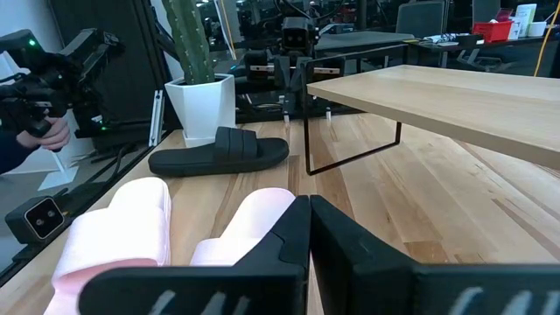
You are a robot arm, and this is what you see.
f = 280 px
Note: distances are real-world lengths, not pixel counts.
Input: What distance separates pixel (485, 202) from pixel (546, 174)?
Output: 0.129 m
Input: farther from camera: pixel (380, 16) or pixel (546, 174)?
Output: pixel (380, 16)
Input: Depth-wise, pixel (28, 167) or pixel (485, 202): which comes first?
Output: pixel (485, 202)
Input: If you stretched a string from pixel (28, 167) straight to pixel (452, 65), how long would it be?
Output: 4.565 m
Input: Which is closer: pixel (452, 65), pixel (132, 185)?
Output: pixel (132, 185)
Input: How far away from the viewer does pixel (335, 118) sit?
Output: 0.706 m
